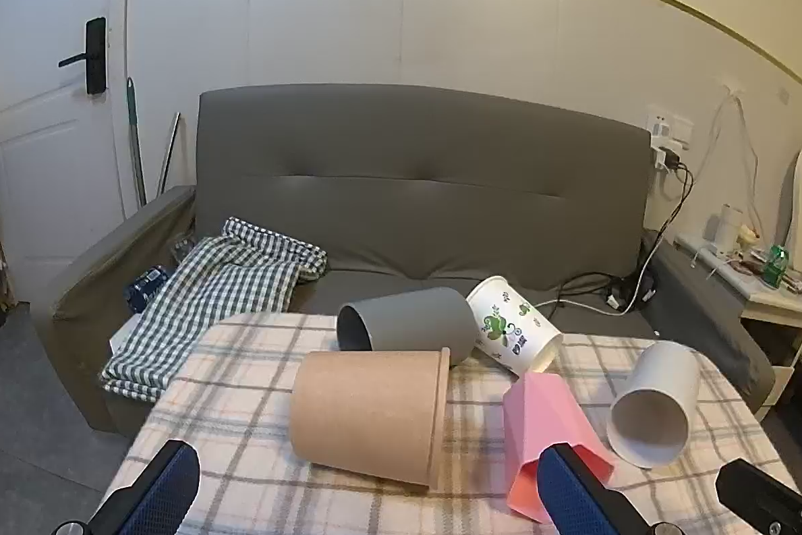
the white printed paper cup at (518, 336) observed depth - 328 mm
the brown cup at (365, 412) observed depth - 220 mm
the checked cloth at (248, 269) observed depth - 824 mm
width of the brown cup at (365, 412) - 85 mm
